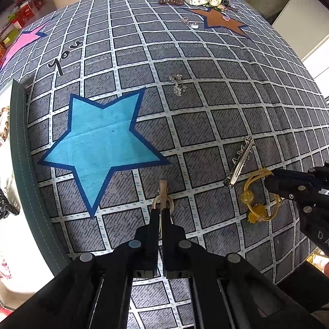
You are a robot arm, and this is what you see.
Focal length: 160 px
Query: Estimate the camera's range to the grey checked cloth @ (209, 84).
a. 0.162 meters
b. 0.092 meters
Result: a. 0.162 meters
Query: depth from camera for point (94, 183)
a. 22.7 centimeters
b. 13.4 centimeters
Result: b. 13.4 centimeters
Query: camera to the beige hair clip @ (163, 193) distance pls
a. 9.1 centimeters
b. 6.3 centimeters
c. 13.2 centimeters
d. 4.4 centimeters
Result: c. 13.2 centimeters
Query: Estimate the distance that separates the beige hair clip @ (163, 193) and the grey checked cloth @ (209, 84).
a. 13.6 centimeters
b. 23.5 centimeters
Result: a. 13.6 centimeters
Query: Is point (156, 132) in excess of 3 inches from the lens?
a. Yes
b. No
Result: a. Yes
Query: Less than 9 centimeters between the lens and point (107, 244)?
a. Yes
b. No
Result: b. No
